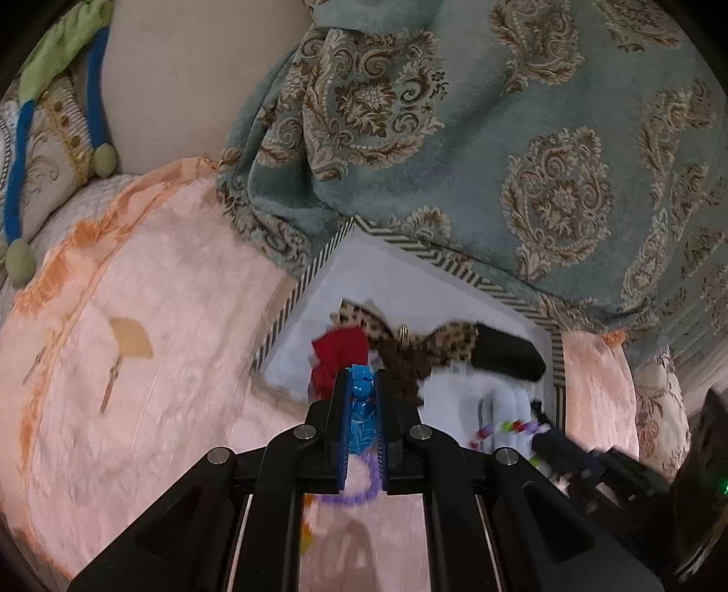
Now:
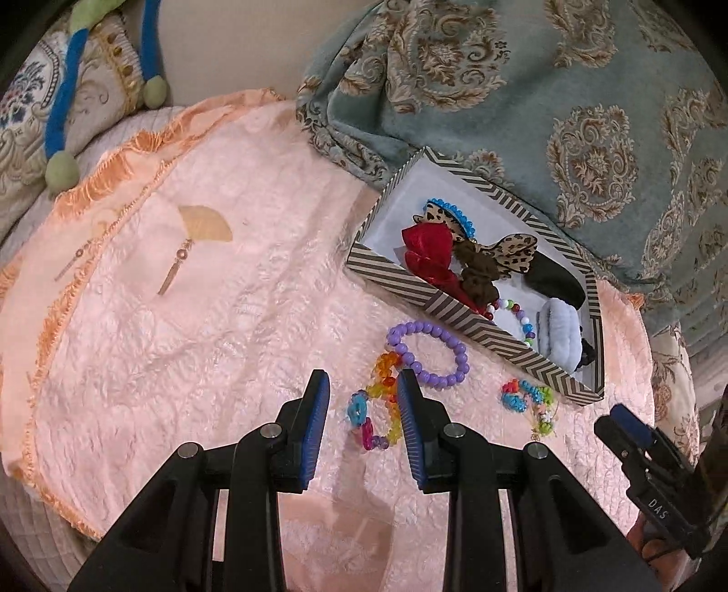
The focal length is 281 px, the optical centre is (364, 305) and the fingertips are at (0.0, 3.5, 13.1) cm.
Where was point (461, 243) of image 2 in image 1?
[383, 342]
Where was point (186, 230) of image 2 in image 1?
[116, 344]
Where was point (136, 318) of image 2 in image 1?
[86, 432]
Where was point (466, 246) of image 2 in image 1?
[388, 346]
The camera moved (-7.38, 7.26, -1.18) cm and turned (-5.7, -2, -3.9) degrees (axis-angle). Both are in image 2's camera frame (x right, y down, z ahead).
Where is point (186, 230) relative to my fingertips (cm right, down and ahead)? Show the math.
Match in image 1: (116, 344)
Lens distortion: too large to triangulate
Depth ≈ 21.5 cm
Right of the camera ≈ -16.5 cm
Down from the camera ≈ -7.0 cm
From the fingertips = (right, down, depth) - fingertips = (-16.5, -7.0, 21.5) - (0.0, 3.5, 13.1) = (-16.5, -10.5, 8.4) cm
Between the fingers? no
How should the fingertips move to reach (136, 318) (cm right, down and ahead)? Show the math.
Match in image 1: (86, 432)
Lens distortion: too large to triangulate
Depth ≈ 16.3 cm
Right of the camera ≈ -17.6 cm
Down from the camera ≈ 1.0 cm
From the fingertips = (right, down, depth) - fingertips = (-17.6, 1.0, 16.3) - (0.0, 3.5, 13.1) = (-17.6, -2.5, 3.2) cm
Between the fingers? no
